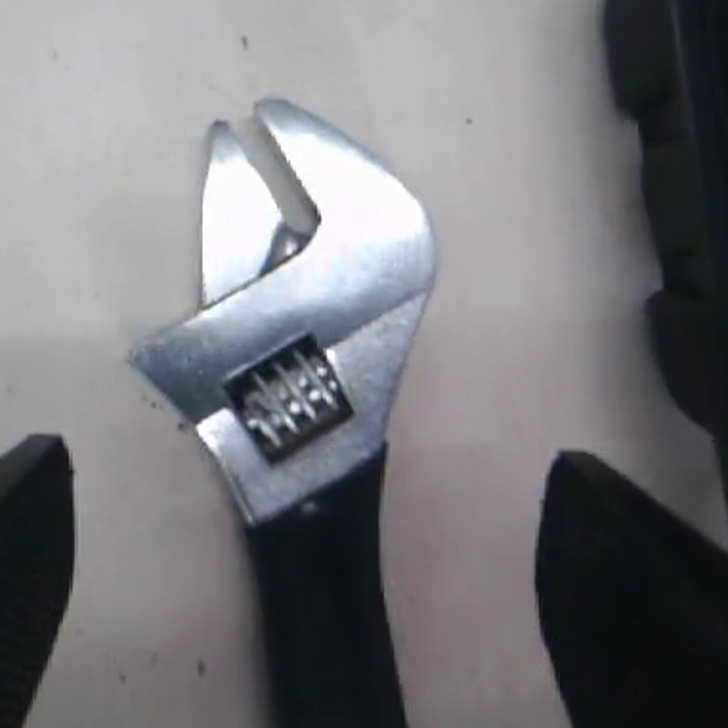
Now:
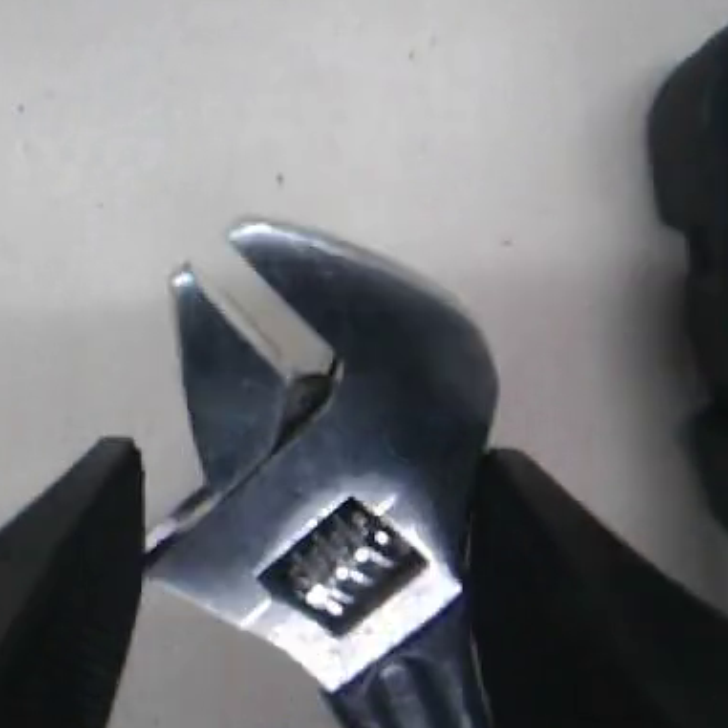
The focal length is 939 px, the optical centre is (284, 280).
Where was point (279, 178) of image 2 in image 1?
[244, 41]
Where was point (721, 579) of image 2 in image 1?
[671, 467]
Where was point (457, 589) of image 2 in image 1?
moved
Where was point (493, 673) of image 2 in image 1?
on the gripper
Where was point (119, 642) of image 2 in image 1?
on the gripper
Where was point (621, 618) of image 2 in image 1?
on the gripper
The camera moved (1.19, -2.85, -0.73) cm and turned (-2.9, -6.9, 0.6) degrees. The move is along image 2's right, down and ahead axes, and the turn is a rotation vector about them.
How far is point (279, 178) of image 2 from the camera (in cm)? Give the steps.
Same point in image 1: (244, 41)
Lens distortion: small
Corrected for the turn = (244, 41) rotated by (2.9, 6.9, -0.6) degrees = (355, -11)
Shift in y = -11 − 178 = -189 px
Pixels from centre = -11 − 280 = -291 px
Depth = (focal length × move down − pixels from centre × move ahead) / shift = (939 × (-2.85) − (-291) × (-0.73)) / (-189) = (-2676.15 − 212.43) / (-189) = -2888.58 / (-189) = 15.3 cm
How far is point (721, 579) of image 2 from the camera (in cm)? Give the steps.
Same point in image 1: (671, 467)
Lens distortion: small
Corrected for the turn = (671, 467) rotated by (2.9, 6.9, -0.6) degrees = (808, 423)
Shift in y = 423 − 579 = -156 px
Pixels from centre = 423 − 280 = 143 px
Depth = (focal length × move down − pixels from centre × move ahead) / shift = (939 × (-2.85) − 143 × (-0.73)) / (-156) = (-2676.15 − (-104.39)) / (-156) = -2571.76 / (-156) = 16.5 cm
